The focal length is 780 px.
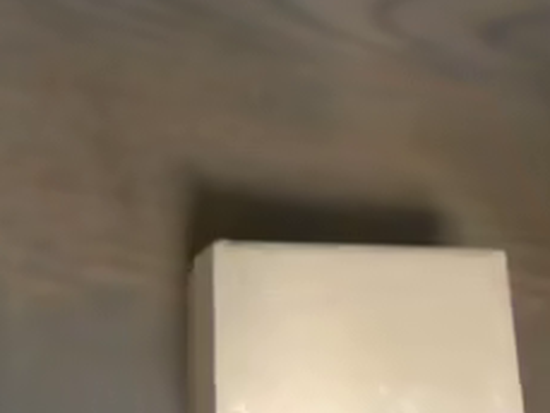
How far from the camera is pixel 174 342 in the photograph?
563 mm

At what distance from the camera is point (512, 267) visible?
650 mm

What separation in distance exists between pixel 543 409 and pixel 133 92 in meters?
0.414

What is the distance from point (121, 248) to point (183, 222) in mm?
51

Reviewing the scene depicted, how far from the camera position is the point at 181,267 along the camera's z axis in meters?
0.585

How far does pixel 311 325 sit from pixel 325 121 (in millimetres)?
231

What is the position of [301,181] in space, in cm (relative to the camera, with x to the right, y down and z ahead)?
(2.3, -2.0, 63.5)

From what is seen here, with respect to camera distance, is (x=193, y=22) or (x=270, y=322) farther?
(x=193, y=22)

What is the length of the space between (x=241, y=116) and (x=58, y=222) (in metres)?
0.167

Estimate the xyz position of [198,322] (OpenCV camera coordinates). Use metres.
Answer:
(-0.050, 0.077, 0.524)

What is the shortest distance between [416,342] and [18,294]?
27.4 cm

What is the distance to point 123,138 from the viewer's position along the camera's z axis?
615mm

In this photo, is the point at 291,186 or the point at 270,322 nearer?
the point at 270,322

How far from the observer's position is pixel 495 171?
0.684 metres

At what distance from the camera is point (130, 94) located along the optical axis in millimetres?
630

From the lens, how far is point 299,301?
48.9 centimetres

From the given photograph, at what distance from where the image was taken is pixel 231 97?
2.130ft

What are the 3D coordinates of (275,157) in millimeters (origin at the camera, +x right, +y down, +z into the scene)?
(1, -40, 639)

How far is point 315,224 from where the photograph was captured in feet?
2.048

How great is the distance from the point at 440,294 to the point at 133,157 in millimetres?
258
